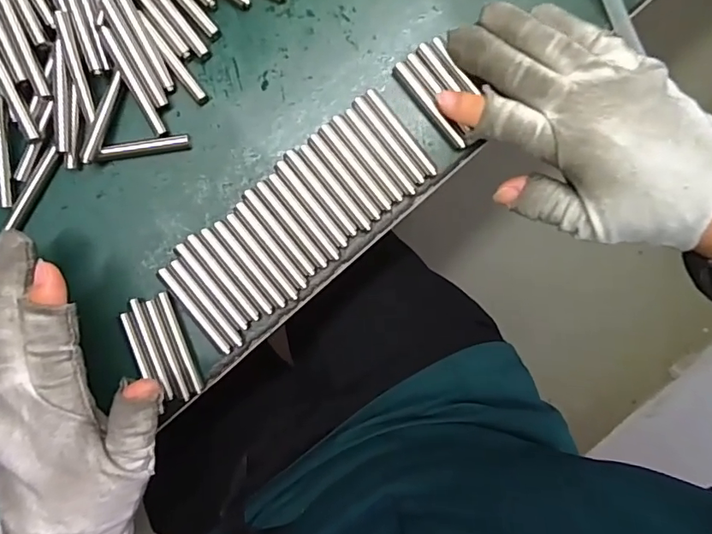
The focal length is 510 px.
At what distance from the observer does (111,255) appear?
28.4 cm

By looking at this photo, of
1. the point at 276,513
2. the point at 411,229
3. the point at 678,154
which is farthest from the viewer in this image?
the point at 411,229

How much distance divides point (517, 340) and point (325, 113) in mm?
992

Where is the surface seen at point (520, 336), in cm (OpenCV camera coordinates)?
(37.5, 15.9, 116.1)

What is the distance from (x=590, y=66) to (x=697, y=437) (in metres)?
1.13

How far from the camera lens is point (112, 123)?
0.28 meters

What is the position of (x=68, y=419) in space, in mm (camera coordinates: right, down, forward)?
(-131, 70, 232)

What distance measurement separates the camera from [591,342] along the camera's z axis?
3.745 feet

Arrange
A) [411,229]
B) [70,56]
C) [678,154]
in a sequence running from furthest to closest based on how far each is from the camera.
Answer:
1. [411,229]
2. [70,56]
3. [678,154]

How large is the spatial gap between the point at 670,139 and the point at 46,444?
1.053ft

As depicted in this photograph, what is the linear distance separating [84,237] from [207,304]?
78 millimetres

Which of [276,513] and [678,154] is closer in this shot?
[678,154]

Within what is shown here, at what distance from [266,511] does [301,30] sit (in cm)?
35.1

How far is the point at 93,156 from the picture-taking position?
0.883ft

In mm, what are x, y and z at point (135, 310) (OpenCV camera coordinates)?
(-120, 24, 279)

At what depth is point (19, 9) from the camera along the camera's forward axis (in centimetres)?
26.6

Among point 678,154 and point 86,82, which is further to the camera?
point 86,82

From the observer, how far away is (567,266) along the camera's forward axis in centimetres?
110.5

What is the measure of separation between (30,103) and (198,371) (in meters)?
0.17

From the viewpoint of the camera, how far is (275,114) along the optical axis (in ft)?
0.93

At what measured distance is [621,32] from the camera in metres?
0.29

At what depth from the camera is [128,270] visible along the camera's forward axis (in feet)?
0.93
